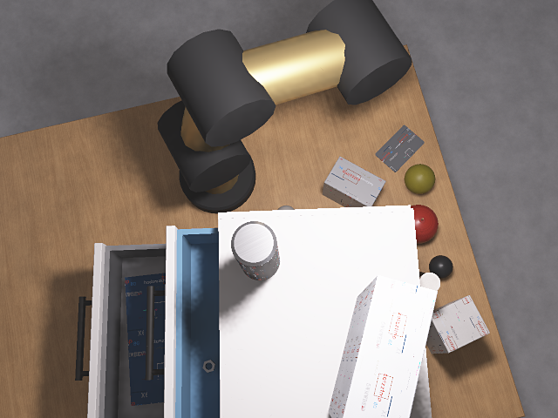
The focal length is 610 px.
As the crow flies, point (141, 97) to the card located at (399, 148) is 40 inches.
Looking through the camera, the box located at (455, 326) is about 38 inches away.
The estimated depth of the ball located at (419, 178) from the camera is 44 inches.
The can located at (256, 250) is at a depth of 27 inches.
